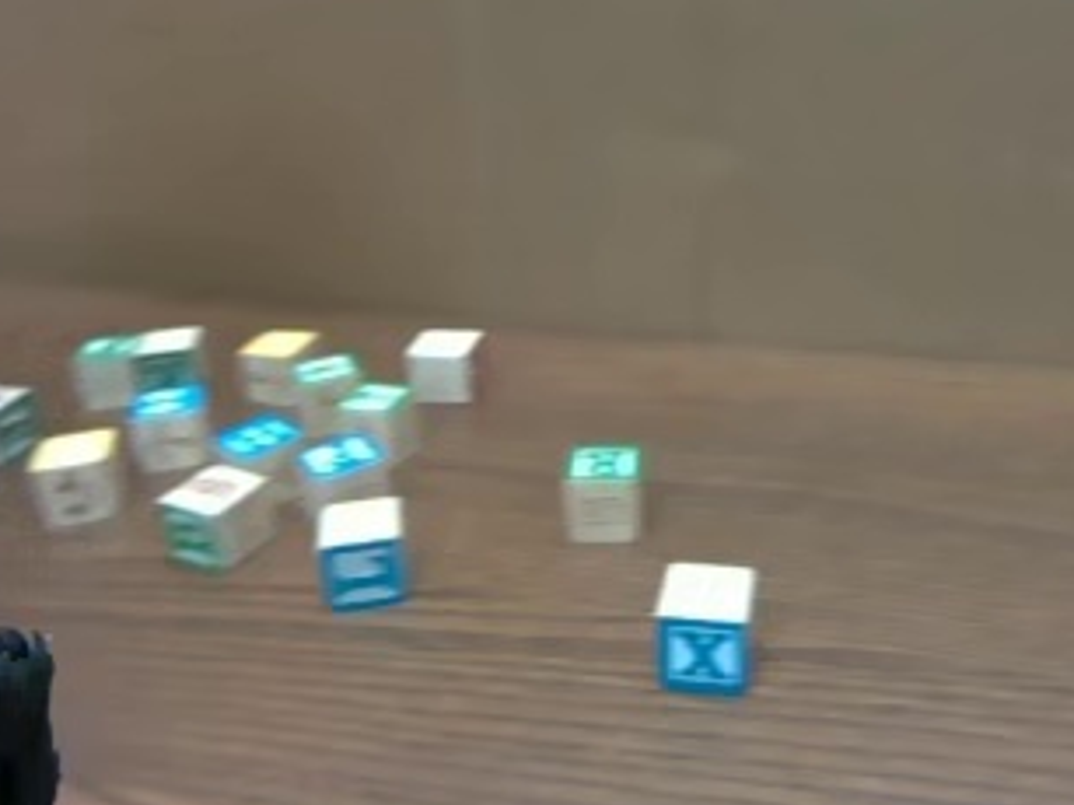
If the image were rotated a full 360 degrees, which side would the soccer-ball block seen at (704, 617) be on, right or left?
Right
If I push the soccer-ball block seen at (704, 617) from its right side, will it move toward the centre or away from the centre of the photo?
Toward the centre
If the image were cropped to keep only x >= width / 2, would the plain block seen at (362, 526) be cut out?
Yes
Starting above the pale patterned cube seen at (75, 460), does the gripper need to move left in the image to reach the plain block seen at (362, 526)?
No
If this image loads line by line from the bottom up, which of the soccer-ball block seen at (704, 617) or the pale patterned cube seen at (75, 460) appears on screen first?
The soccer-ball block
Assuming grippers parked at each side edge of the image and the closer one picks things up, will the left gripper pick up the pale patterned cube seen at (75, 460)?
Yes
